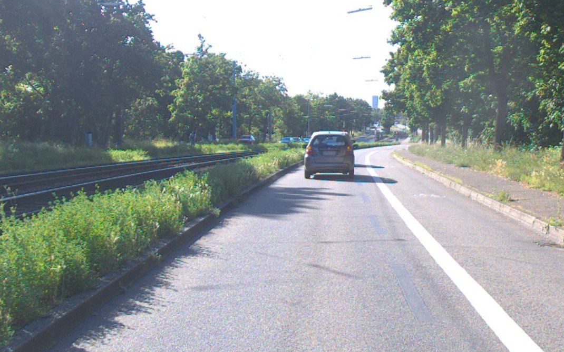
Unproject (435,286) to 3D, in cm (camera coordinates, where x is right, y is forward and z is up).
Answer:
(152, 836, -104)

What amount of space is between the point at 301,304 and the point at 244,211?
8.76m

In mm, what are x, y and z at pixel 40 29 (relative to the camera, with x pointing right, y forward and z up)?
(-10890, 39291, 6331)

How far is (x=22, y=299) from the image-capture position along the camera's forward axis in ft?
20.6

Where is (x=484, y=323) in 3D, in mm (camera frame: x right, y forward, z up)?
(1609, 6739, -1125)

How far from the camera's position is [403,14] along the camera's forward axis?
3403cm

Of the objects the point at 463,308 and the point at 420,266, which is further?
the point at 420,266

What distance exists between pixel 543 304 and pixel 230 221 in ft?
25.0

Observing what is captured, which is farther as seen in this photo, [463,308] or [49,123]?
[49,123]

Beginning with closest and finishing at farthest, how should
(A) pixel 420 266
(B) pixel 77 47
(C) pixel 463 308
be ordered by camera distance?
(C) pixel 463 308
(A) pixel 420 266
(B) pixel 77 47

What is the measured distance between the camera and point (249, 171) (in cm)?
2189

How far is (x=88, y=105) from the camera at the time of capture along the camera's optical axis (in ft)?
185

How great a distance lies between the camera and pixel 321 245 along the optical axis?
1144cm

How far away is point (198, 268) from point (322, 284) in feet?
5.41

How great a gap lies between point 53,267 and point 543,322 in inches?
156

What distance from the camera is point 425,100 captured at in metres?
56.8

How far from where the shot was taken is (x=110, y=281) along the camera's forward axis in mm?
7960

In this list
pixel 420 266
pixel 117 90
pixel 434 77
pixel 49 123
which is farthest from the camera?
pixel 49 123

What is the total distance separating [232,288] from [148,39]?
180ft

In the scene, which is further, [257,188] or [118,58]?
[118,58]

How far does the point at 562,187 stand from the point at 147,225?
1261 centimetres

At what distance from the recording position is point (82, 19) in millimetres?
55412

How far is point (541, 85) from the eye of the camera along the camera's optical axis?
40012mm
